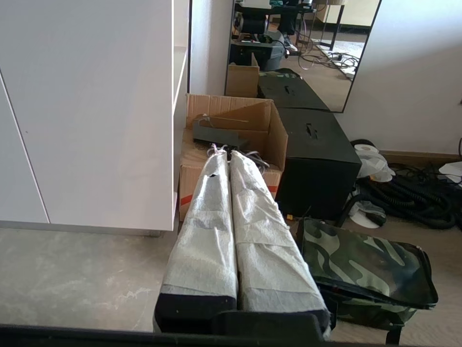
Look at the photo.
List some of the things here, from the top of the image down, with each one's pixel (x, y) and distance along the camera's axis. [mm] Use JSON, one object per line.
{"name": "rectangular mirror", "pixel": [307, 54], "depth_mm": 1172}
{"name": "cardboard box", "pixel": [242, 81], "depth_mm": 1350}
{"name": "black storage box", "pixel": [286, 92], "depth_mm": 1395}
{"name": "cardboard box", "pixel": [258, 121], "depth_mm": 1112}
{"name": "white plastic bag", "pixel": [374, 165], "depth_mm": 1161}
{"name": "black storage box", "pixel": [322, 167], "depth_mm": 984}
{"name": "camouflage bag", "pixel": [364, 279], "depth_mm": 735}

